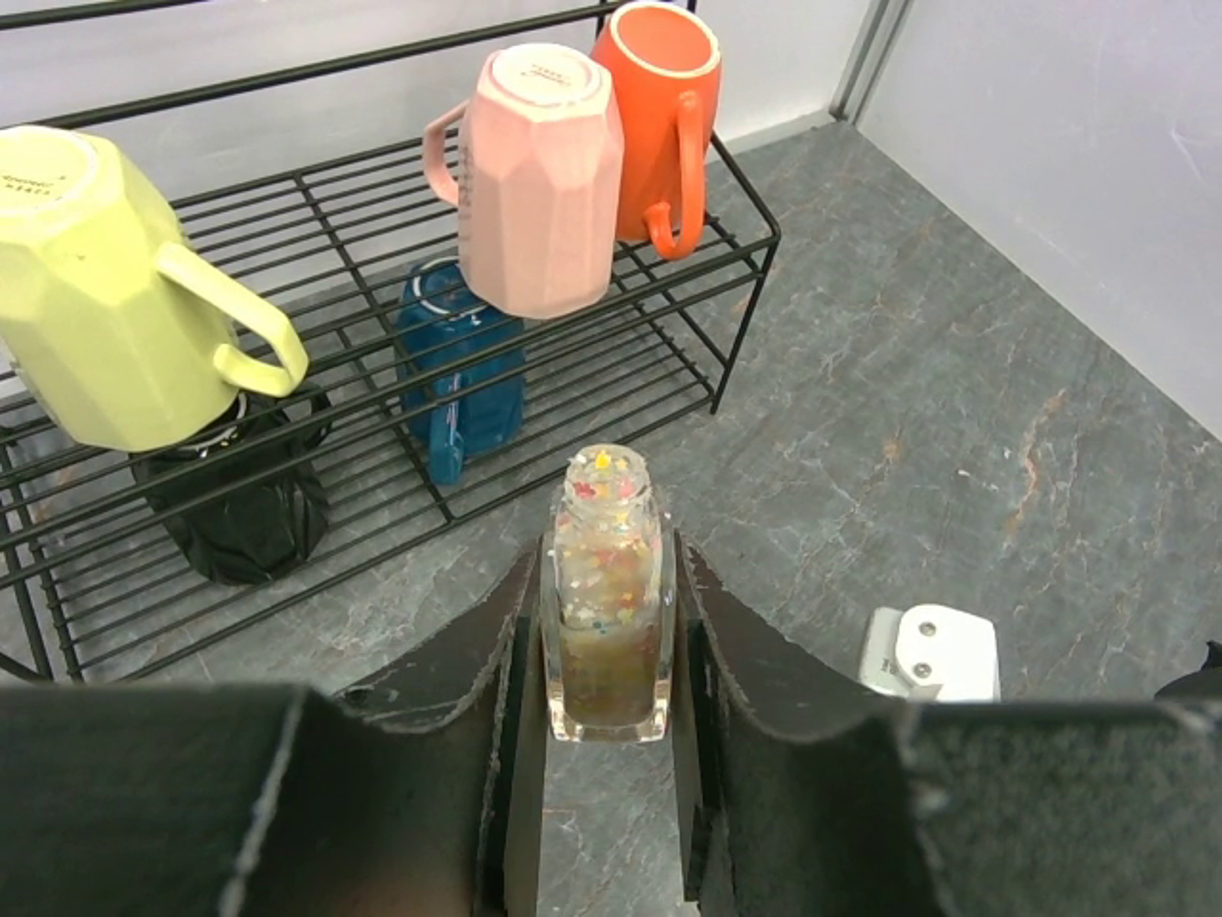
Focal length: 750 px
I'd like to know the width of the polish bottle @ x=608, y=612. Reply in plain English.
The estimated width of the polish bottle @ x=608, y=612 is 23 millimetres.
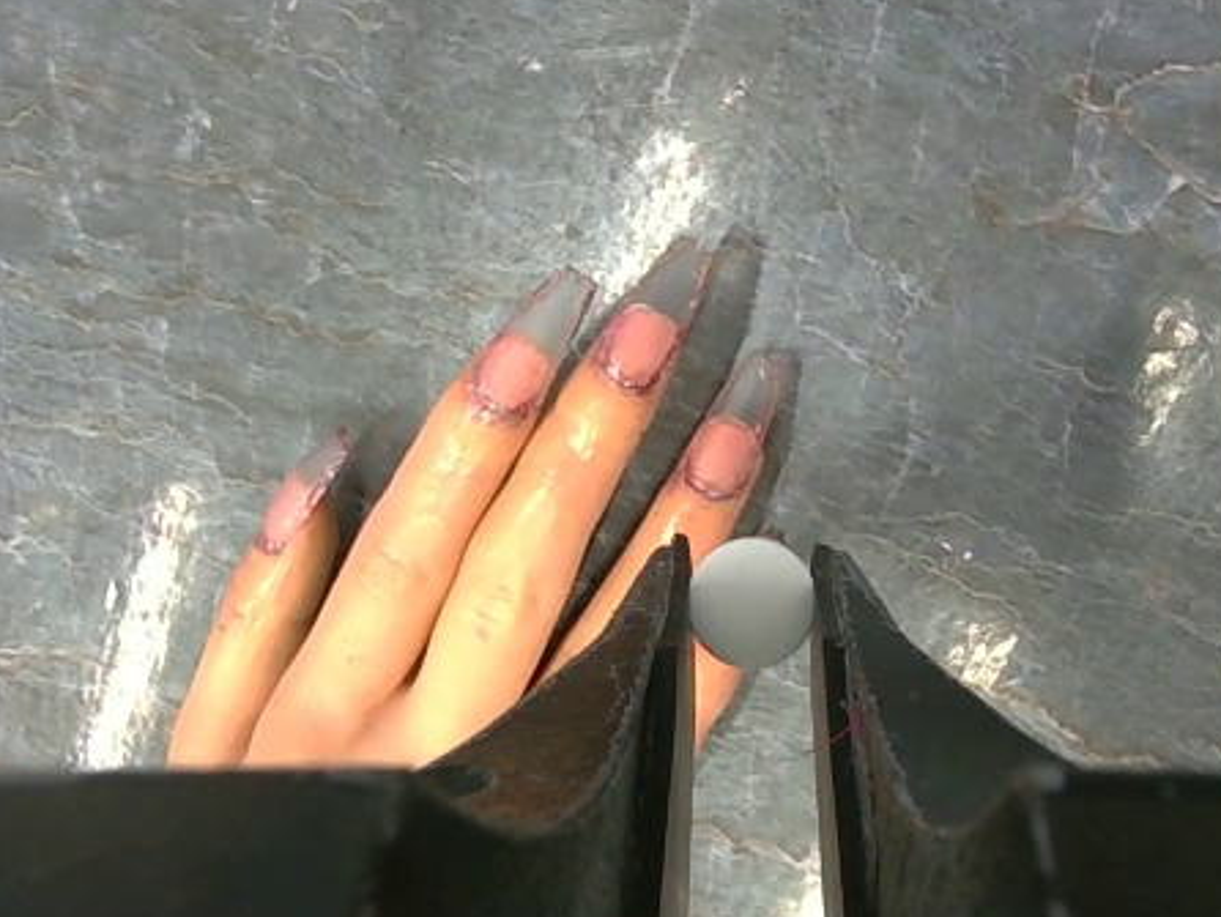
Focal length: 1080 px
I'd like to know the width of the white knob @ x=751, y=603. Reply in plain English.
The estimated width of the white knob @ x=751, y=603 is 17 millimetres.
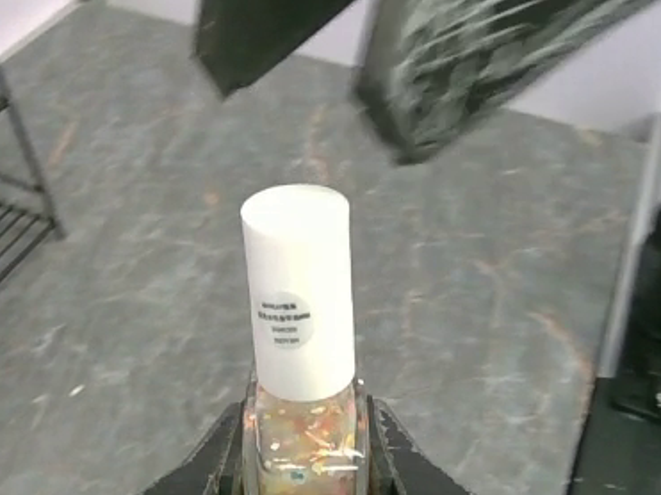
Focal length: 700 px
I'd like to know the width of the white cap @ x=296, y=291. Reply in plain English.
The estimated width of the white cap @ x=296, y=291 is 15 millimetres.
